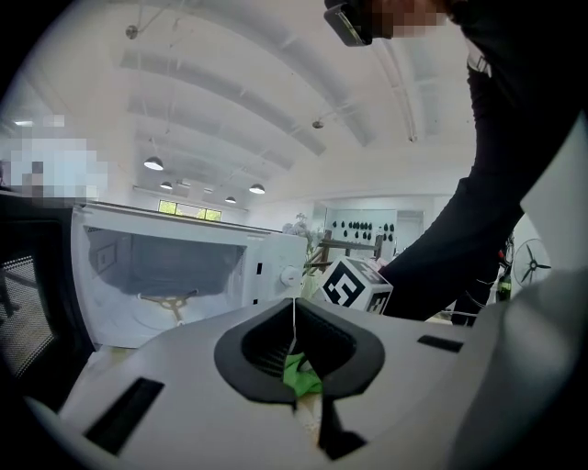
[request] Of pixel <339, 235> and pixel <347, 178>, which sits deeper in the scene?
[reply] It would be pixel <339, 235>.
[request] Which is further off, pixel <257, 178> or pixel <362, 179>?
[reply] Pixel <257, 178> sits farther back.
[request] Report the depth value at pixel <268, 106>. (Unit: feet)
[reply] It's roughly 7.8 ft from the lens.
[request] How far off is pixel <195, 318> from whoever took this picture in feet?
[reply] Roughly 0.8 ft.
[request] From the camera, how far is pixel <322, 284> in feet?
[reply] About 0.6 ft.
